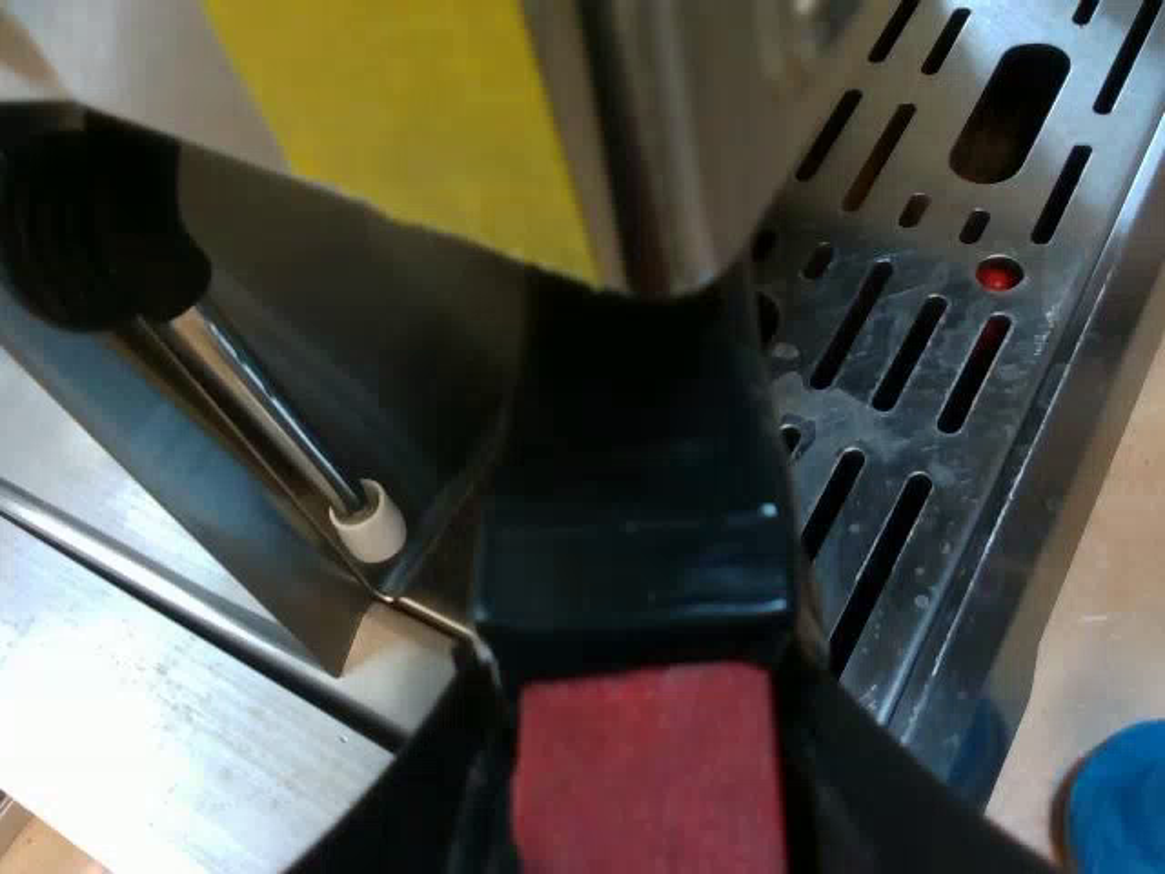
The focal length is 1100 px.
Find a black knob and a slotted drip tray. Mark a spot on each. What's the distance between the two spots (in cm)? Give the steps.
Black knob: pixel (91, 219), depth ≈ 14.8 cm
Slotted drip tray: pixel (911, 419), depth ≈ 25.6 cm
Offset across the image ≈ 14.2 cm
Depth offset = 25.6 − 14.8 = 10.8 cm
Total distance = √(offset across the image² + depth offset²) = √(14.2² + 10.8²) = 17.8 cm
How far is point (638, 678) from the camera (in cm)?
8.4
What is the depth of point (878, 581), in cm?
23.7
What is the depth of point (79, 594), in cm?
27.9
